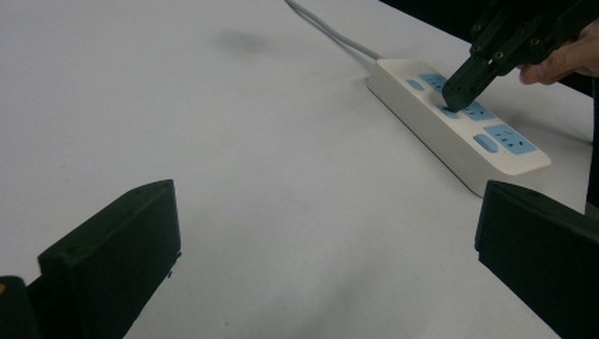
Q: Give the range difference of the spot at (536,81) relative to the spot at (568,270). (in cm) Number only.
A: 18.6
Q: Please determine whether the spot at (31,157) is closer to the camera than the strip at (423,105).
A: yes
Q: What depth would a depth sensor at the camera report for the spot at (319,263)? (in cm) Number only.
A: 16.6
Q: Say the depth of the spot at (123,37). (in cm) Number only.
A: 28.6
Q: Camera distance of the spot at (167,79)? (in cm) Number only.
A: 25.4
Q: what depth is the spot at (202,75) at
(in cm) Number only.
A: 26.9
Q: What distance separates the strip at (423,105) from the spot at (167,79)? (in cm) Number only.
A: 21.8
